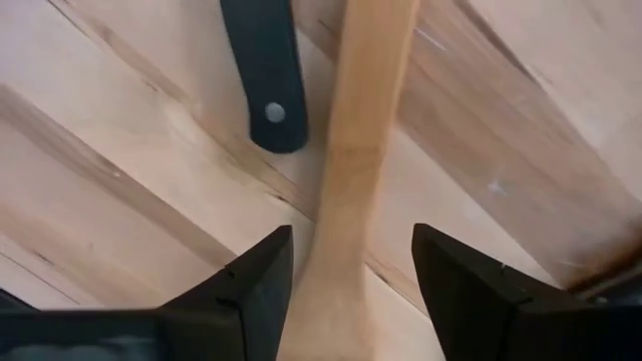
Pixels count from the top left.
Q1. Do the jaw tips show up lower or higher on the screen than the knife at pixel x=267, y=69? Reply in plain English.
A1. In the picture, the jaw tips appear lower than the knife at pixel x=267, y=69.

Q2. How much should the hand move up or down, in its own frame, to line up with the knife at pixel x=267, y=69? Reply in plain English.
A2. The knife at pixel x=267, y=69 is 2.1in up.

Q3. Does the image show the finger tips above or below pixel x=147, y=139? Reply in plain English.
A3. In the image, the finger tips are below pixel x=147, y=139.

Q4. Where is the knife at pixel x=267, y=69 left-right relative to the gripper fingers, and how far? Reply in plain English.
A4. Best guess: 1.2in to the left.

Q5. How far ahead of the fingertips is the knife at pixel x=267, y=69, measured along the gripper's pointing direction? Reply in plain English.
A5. 0.9in forward.

